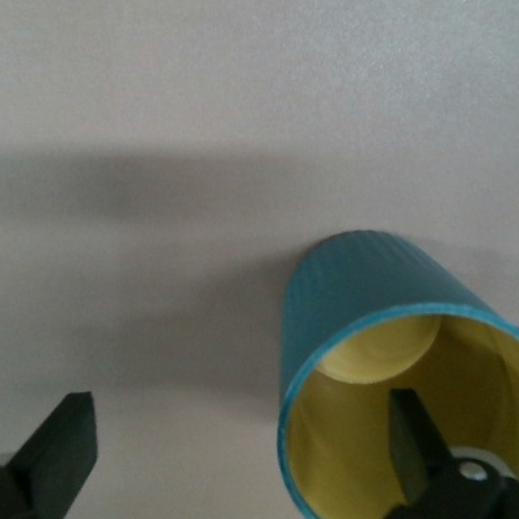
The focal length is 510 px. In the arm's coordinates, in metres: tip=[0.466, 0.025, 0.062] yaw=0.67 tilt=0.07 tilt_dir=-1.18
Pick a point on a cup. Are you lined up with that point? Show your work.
Cup: pixel (417, 358)
Where the gripper would land: (253, 318)
Offset right in the image ≈ 0.074 m
Offset up in the image ≈ -0.019 m
Image right, in the arm's axes = (cos(yaw), sin(yaw)) = (cos(0.67), sin(0.67)) = (0.784, 0.621)
Image up, in the arm's axes = (-sin(yaw), cos(yaw)) = (-0.621, 0.784)
Move = offset right × image right + offset up × image up = 0.074 × (0.784, 0.621) + (-0.019) × (-0.621, 0.784) = (0.070, 0.031) m
New position = tip + move = (0.466, 0.025) + (0.070, 0.031) = (0.536, 0.056) m
Distance to move = √(0.070² + 0.031²) = 0.077 m
Lined up (within 0.02 m)? 0.077 ≥ 0.02, so no
